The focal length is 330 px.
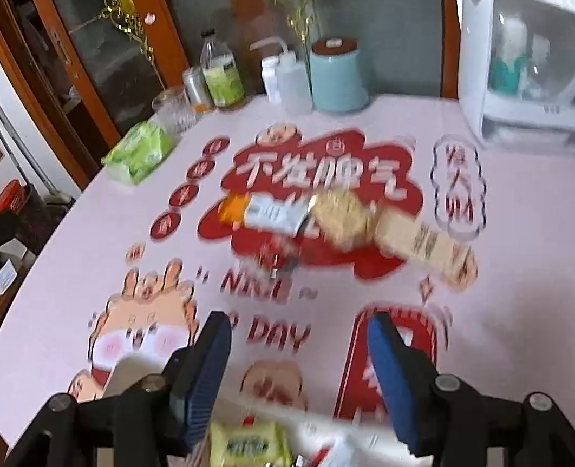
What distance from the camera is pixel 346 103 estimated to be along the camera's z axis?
0.580m

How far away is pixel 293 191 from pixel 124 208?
321 millimetres

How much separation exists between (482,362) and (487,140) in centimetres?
35.7

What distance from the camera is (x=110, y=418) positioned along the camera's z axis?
67 mm

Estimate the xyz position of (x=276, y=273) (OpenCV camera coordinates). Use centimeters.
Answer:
(-1.4, 4.9, 40.5)

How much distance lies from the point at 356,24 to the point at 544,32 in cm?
37.0

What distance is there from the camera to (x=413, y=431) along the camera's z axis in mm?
66

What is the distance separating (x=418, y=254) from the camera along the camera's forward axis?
1.156 ft

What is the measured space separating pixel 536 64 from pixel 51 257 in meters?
0.903

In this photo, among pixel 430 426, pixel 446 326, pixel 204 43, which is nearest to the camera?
pixel 430 426

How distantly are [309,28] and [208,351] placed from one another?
0.677 metres

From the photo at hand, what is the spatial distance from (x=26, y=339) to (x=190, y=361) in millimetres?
554

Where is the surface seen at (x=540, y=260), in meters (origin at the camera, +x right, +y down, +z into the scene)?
(0.318, 0.035, 0.328)

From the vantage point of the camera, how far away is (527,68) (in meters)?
0.351

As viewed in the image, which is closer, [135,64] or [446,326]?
[446,326]

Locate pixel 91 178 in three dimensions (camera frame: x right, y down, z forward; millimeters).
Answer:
(-877, -242, 1280)

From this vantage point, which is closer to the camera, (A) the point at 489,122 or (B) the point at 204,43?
(A) the point at 489,122

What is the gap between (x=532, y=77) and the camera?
13.98 inches

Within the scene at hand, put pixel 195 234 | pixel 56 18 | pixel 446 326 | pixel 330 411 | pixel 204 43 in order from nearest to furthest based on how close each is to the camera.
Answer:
pixel 330 411, pixel 446 326, pixel 195 234, pixel 204 43, pixel 56 18

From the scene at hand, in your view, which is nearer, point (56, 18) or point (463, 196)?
point (463, 196)

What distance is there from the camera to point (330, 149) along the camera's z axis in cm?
53.9

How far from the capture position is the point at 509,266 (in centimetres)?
33.6

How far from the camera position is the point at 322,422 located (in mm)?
226
